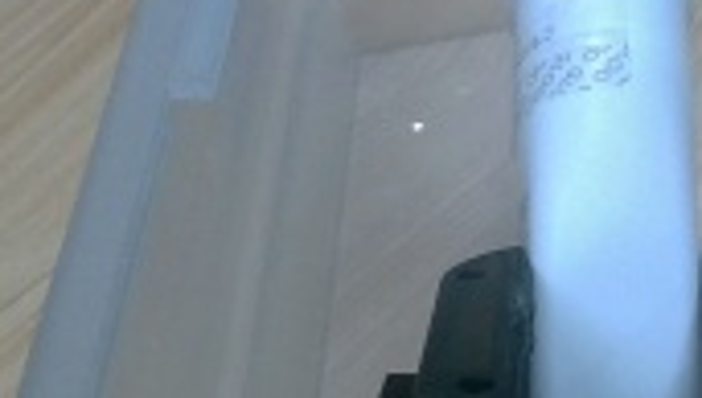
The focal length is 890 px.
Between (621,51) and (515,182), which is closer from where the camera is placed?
(621,51)

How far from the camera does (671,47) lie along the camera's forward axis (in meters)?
0.113

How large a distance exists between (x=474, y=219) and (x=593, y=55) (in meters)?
0.067

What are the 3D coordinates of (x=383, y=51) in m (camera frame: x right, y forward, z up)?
(0.008, 0.207, 0.033)

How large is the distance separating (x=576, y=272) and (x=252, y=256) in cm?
7.5

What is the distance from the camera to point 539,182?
10.6 cm

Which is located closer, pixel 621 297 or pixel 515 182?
pixel 621 297

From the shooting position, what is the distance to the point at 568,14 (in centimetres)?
11.5

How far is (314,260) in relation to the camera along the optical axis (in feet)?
0.577

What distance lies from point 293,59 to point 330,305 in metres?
0.051

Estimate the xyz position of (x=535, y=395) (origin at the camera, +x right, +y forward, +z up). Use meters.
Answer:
(0.020, 0.092, -0.021)

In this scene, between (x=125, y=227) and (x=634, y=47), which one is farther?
(x=634, y=47)

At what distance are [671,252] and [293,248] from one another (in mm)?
91

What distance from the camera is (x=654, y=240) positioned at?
9.5 centimetres

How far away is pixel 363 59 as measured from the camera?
0.685ft

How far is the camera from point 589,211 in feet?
0.323

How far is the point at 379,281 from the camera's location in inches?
6.82

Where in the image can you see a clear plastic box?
(195,240)

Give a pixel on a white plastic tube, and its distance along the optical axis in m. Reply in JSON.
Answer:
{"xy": [605, 194], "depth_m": 0.099}
